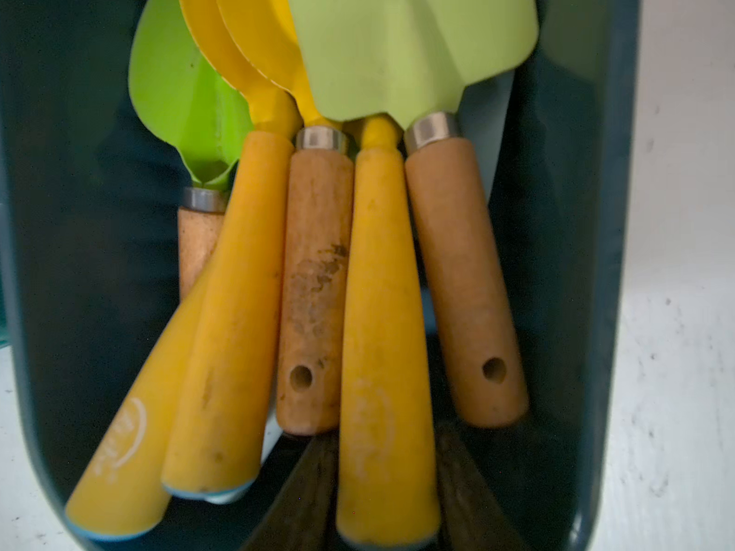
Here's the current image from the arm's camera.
How far is the shovel at pixel 383,295 from where the picture was taken, in inches? -> 3.3
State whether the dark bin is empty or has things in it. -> It has things in it.
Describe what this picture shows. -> A dark teal bin on a white surface holds several small tools with yellow or wooden handles and green or yellow heads, with dark gripper fingers at the bottom edge.
How much distance separates the camera from pixel 36,346, in inches? -> 3.9
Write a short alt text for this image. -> Small hand tools with colorful heads lie together in a dark bin.
